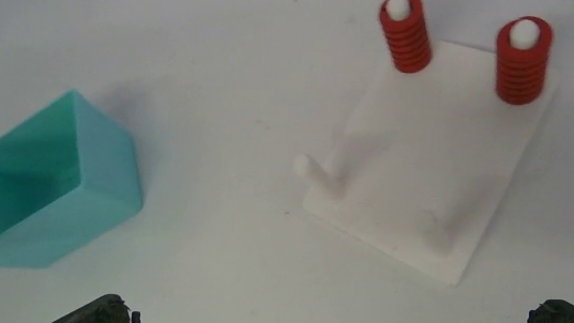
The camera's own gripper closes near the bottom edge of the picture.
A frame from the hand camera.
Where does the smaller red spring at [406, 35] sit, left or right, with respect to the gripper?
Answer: right
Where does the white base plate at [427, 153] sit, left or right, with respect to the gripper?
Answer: right
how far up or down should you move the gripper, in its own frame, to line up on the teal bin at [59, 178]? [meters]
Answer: down by 0.113
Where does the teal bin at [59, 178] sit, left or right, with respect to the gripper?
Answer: left
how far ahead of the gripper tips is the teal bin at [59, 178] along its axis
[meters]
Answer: 0.302
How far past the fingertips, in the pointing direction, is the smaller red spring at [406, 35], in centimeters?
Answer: 22.5
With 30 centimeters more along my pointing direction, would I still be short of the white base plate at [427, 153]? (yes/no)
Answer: No.
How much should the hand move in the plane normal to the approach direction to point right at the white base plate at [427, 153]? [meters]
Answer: right by 0.072, down by 0.042
